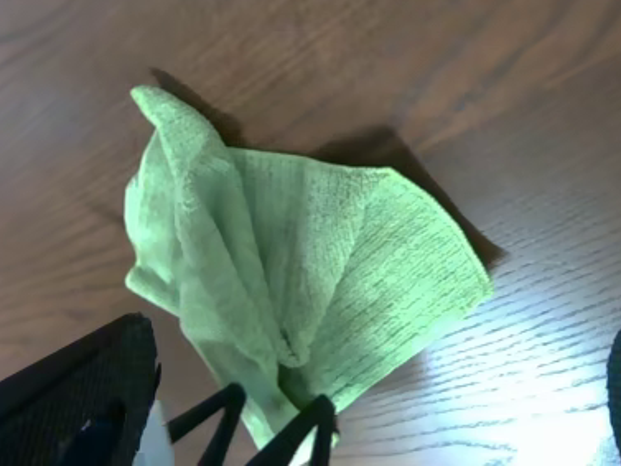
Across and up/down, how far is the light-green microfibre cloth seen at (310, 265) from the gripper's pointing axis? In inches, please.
left: 1.6 inches / down: 4.3 inches
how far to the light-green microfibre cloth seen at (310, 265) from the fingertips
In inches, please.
8.6 inches
